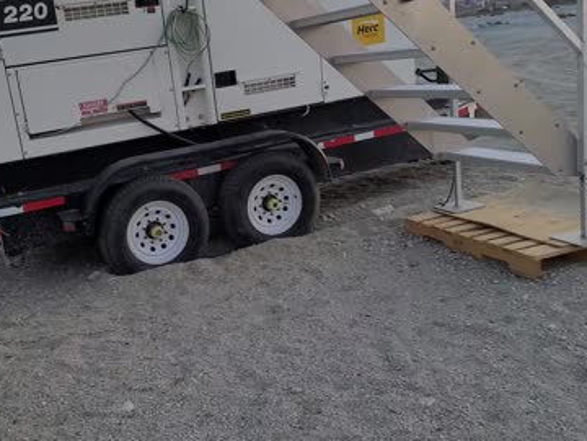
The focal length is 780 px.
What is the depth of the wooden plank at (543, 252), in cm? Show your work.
Endpoints: (518, 252), (567, 251)
Physical span ≈ 32.7 cm
Span in pixels = √((567 - 518)² + (252 - 251)²) = 49 px
Distance = focal length · physical span / span in pixels = 780 · 32.7 / 49 = 520.5 cm
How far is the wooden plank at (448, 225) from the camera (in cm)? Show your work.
Endpoints: (436, 221), (467, 225)
Physical span ≈ 24.6 cm
Span in pixels = √((467 - 436)² + (225 - 221)²) = 31 px
Distance = focal length · physical span / span in pixels = 780 · 24.6 / 31 = 619.0 cm
